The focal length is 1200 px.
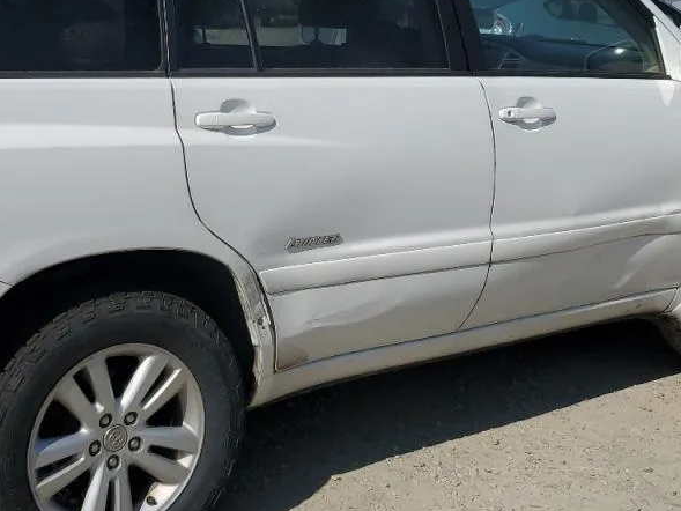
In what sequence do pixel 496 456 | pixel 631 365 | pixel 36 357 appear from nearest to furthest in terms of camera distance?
pixel 36 357
pixel 496 456
pixel 631 365

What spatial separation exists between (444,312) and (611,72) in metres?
1.07

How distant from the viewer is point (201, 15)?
318cm

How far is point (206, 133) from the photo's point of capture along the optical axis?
10.1 ft

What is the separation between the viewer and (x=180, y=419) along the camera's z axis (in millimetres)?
3229

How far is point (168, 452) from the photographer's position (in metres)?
3.23

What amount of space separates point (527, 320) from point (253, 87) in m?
1.39

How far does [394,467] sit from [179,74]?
1562mm

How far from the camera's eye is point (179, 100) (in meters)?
3.06

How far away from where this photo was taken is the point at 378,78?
352 cm

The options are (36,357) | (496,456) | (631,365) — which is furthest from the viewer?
(631,365)

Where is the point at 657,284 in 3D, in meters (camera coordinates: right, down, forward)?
(1.11, 0.10, 4.41)

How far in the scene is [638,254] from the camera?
4.26 metres

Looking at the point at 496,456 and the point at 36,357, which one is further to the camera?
the point at 496,456

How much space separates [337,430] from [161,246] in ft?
4.78

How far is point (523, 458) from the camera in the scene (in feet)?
13.4

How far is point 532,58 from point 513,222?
0.60 metres

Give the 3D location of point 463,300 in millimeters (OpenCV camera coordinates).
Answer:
(374, 136, 3777)

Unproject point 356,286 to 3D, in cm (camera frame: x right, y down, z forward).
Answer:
(4, 9, 347)

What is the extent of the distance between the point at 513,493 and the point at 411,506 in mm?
351

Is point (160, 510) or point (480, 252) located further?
point (480, 252)

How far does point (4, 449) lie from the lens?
2811 mm

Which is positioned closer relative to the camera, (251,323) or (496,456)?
(251,323)
